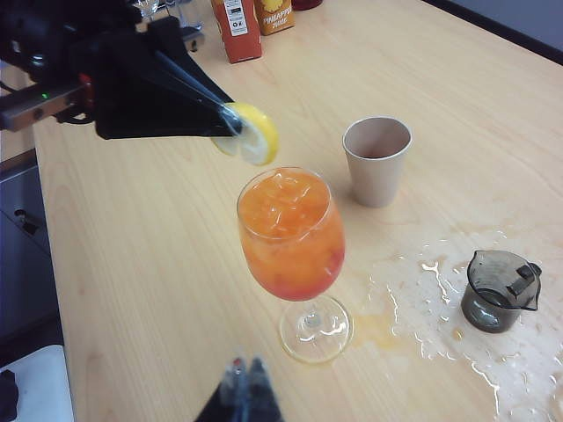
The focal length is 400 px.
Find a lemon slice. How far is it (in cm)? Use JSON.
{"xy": [251, 132], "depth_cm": 23.8}
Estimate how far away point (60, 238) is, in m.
0.557
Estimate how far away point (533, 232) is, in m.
0.450
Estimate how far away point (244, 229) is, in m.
0.261
